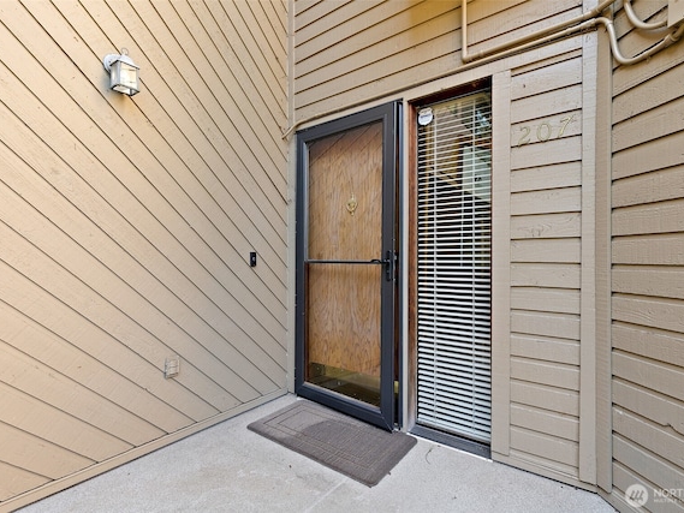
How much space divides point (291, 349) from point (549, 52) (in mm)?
2492

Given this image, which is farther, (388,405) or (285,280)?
(285,280)

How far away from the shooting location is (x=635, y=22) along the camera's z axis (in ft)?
4.61

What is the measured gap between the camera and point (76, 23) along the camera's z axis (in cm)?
170

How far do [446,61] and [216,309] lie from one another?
2.06 metres

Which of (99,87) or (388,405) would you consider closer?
(99,87)

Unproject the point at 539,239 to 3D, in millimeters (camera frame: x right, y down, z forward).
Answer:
(986, -83, 1738)

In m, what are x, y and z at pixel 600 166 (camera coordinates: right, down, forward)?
(1.17, -0.41, 1.57)

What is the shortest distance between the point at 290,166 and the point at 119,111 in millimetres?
1208

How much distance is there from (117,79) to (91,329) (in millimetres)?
1235

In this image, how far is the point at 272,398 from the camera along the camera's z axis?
2688 mm

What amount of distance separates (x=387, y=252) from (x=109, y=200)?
153 cm

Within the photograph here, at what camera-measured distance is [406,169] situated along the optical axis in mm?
2180

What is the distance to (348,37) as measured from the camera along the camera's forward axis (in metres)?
2.44

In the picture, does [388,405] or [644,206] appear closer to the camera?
[644,206]

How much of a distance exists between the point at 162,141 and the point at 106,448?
5.43 feet

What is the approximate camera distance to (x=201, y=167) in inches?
87.3

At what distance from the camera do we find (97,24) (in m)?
1.76

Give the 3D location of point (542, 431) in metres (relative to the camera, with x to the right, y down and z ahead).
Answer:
(1.00, 0.87, 1.73)

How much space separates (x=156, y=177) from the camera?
2009 mm

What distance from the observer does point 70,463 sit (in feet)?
5.61

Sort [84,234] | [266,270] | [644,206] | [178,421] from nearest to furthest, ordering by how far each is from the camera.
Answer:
1. [644,206]
2. [84,234]
3. [178,421]
4. [266,270]

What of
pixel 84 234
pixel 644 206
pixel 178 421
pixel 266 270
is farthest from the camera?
pixel 266 270
